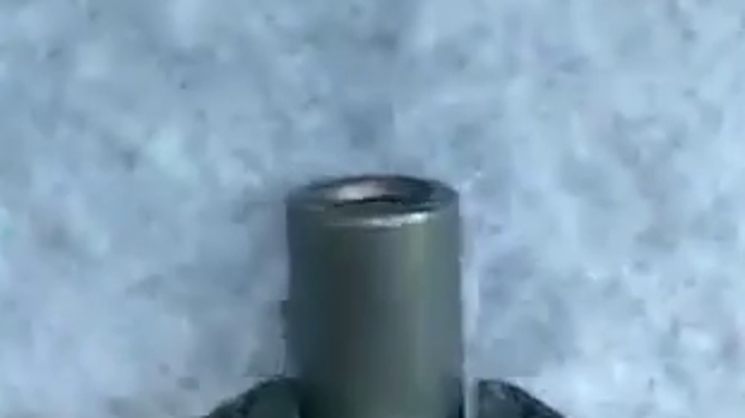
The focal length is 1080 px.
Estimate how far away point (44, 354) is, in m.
0.13
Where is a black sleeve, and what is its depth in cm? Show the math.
Location: (373, 344)
Endpoints: (290, 353), (463, 348)
Size in the image = √((463 - 290)² + (353 - 348)²) = 173 px
Actual size ≈ 1.8 cm
Depth = focal length × actual size / size in the image = 1080 × 1.8 / 173 = 11.2 cm
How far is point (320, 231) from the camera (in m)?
0.11
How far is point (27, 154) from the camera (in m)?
0.12
